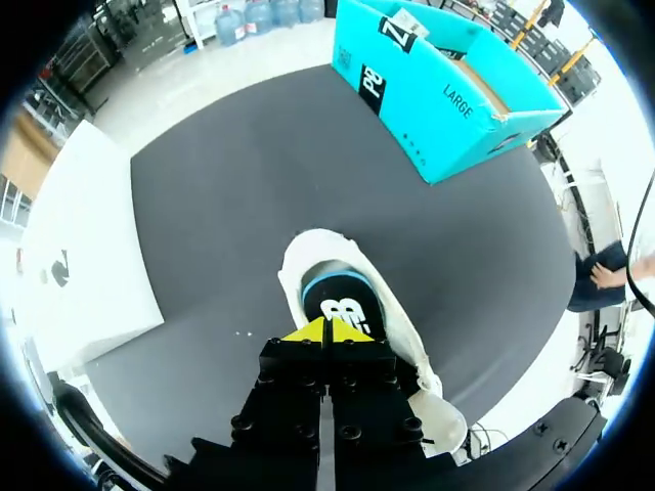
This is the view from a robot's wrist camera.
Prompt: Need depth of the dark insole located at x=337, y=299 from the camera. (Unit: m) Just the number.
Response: 0.153

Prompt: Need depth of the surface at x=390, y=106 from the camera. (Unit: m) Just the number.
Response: 0.243

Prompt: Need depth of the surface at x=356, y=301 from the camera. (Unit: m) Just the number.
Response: 0.152

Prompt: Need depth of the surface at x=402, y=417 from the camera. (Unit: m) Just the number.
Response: 0.047

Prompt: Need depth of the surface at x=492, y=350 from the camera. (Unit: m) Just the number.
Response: 0.229

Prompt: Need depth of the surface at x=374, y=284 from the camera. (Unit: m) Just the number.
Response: 0.153

